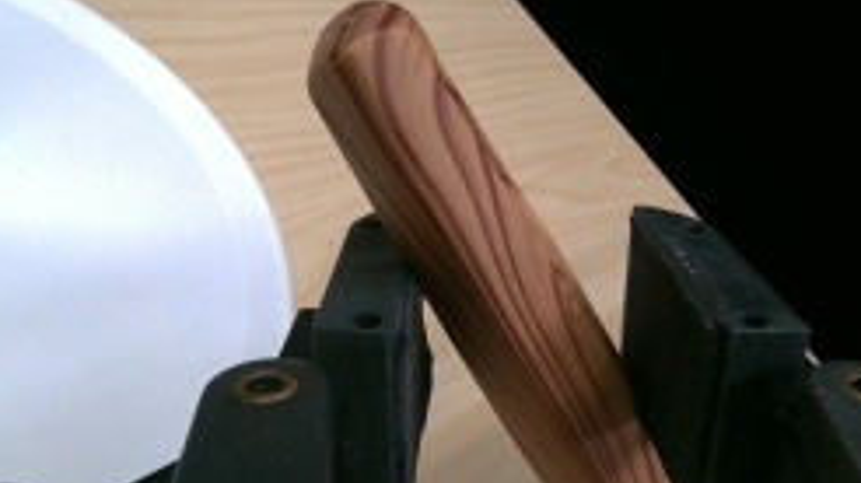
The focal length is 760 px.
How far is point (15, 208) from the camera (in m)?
0.185
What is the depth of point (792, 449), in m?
0.076
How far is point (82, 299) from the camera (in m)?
0.183
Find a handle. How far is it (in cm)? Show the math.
Pixel: (512, 309)
Opposite edges: (466, 359), (581, 291)
Size in the image = sqrt((581 - 466)^2 + (359 - 291)^2) = 134 px
Real size: about 1.8 cm
Depth = focal length * real size / size in the image = 760 * 1.8 / 134 = 10.2 cm
